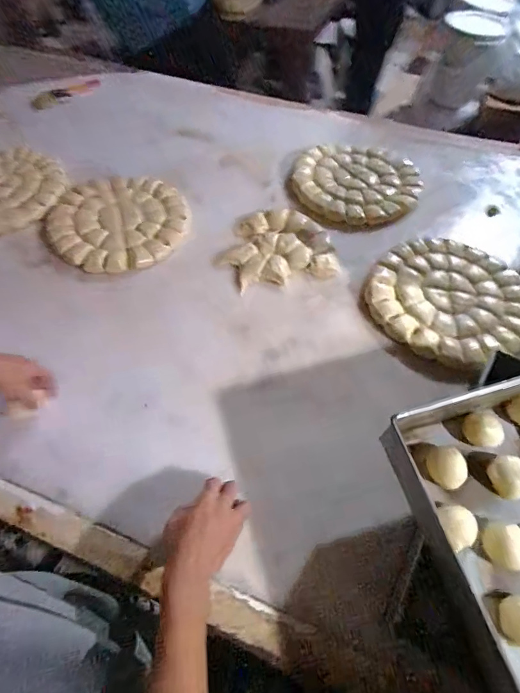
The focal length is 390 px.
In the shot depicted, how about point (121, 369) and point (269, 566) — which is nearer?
point (269, 566)

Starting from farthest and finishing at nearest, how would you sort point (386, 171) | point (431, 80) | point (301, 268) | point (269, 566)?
point (431, 80) → point (386, 171) → point (301, 268) → point (269, 566)

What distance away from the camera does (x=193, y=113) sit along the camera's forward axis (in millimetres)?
1205

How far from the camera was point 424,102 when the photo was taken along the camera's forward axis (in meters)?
2.290

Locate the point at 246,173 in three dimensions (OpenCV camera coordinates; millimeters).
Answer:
(-38, -481, 1094)

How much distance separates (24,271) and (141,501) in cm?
52.5

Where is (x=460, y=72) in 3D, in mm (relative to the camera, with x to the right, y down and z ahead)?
(1056, -1444, 2064)

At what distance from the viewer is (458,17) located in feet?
5.936

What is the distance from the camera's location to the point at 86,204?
835 mm

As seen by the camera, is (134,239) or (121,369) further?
(134,239)

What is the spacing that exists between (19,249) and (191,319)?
0.374 meters

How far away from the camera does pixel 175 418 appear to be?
2.035 feet

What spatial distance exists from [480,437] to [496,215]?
615 millimetres

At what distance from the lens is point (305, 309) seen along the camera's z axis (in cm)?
72.3

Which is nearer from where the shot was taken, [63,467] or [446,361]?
[63,467]

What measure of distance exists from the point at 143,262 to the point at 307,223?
13.57 inches

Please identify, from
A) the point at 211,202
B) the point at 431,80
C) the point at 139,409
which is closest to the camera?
the point at 139,409

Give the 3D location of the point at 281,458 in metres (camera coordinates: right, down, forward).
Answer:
(0.034, 0.178, 0.621)

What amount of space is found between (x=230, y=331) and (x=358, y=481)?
33.0 centimetres

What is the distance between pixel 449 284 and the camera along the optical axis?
2.393 feet

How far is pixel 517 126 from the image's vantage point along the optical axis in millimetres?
2079

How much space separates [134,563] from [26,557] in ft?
0.439

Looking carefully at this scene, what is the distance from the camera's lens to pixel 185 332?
720 mm
